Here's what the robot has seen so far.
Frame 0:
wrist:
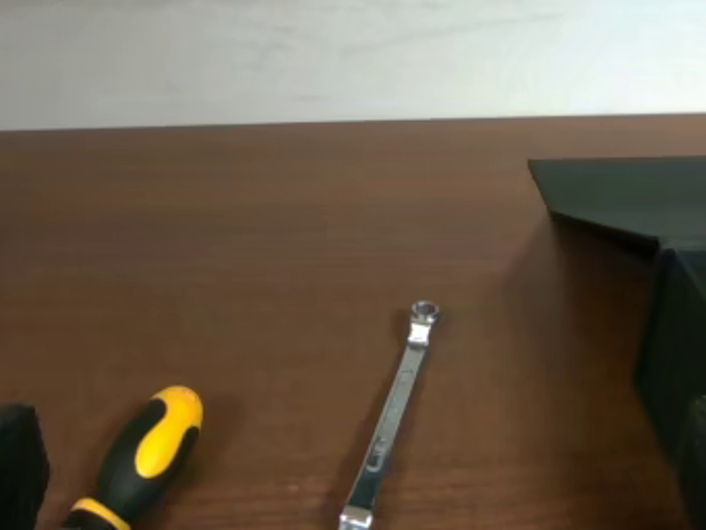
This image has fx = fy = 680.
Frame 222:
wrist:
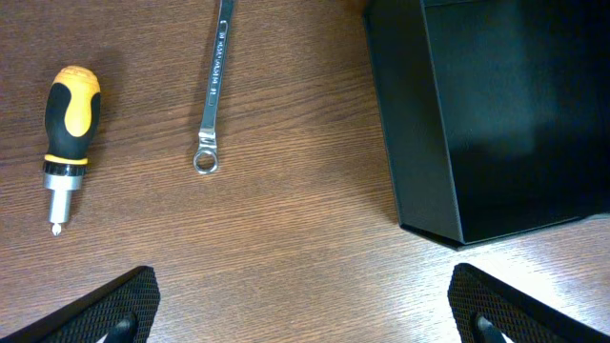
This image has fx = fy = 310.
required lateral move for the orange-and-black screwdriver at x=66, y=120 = left
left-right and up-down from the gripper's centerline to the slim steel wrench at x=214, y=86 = 67 mm left, 28 mm up
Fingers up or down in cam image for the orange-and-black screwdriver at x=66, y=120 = up
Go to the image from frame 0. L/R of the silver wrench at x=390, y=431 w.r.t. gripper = right
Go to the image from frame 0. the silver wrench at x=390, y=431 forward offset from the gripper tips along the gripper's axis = 154 mm
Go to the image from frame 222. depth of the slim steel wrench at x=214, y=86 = 231 mm
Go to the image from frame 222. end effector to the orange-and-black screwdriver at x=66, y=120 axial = 127 mm
